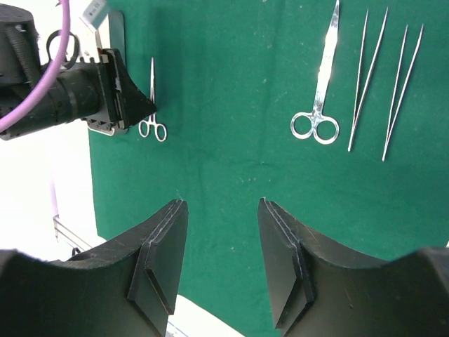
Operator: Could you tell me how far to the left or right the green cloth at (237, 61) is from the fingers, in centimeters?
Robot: It's 2.1 centimeters to the right.
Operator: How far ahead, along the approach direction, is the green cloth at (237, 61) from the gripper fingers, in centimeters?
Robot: 23.5 centimeters forward.
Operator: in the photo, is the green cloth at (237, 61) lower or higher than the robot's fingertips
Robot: The green cloth at (237, 61) is higher in the photo.
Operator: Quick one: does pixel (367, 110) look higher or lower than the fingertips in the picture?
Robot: Pixel (367, 110) is higher in the picture.
